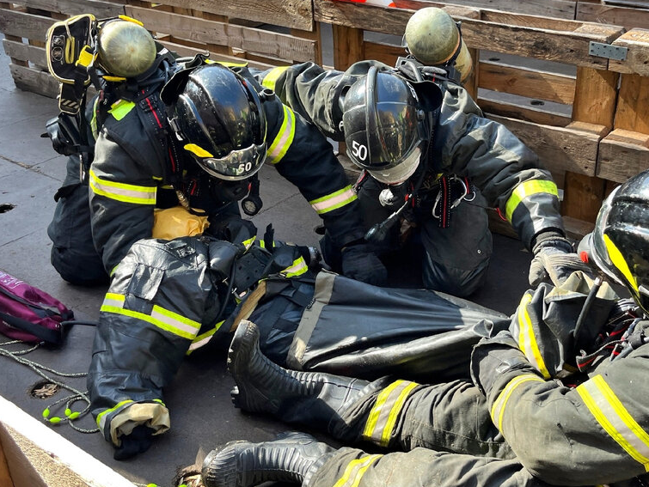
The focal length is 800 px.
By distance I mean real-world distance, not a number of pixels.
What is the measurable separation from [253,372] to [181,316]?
42 cm

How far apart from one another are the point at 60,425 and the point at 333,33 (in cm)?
276

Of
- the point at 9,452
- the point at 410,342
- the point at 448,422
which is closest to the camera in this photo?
the point at 9,452

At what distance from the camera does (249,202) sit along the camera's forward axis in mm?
3817

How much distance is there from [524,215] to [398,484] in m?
1.63

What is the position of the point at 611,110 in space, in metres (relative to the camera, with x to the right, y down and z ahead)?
(1.49, -0.69, 4.09)

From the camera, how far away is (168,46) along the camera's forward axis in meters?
6.02

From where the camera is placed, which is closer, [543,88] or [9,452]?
[9,452]

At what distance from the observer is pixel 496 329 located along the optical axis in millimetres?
3275

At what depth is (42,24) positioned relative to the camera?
666cm

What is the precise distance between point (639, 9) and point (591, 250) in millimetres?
4945

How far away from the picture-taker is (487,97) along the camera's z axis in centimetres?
724

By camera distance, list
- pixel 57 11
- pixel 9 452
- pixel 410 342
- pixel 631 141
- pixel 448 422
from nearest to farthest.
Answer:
pixel 9 452 → pixel 448 422 → pixel 410 342 → pixel 631 141 → pixel 57 11

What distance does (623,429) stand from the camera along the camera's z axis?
206cm

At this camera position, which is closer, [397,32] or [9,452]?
[9,452]

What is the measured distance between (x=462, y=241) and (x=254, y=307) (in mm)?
1125

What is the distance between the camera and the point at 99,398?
331cm

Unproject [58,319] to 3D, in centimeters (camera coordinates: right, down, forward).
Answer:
(-131, 38, 404)

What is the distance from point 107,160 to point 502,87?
223 cm

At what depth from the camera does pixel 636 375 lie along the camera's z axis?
81.6 inches

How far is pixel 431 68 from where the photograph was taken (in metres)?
4.00

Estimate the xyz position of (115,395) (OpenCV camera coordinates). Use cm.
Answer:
(-84, 62, 330)

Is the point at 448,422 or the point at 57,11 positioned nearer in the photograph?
the point at 448,422
